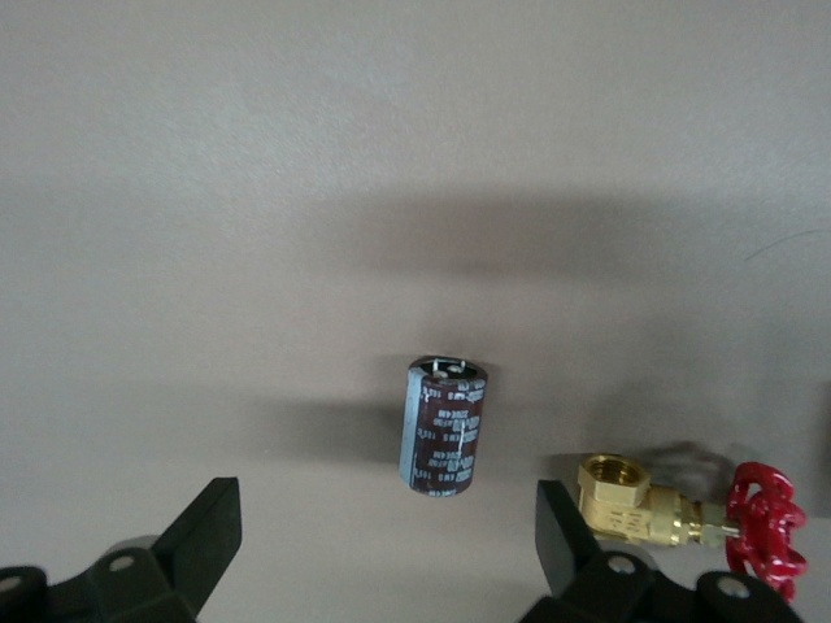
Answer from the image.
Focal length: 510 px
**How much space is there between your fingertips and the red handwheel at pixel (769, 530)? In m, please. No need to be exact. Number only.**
0.13

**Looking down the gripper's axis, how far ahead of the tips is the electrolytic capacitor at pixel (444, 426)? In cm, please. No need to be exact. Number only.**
2

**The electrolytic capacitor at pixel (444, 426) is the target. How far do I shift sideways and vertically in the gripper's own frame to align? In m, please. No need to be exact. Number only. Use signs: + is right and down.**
0.02, -0.02

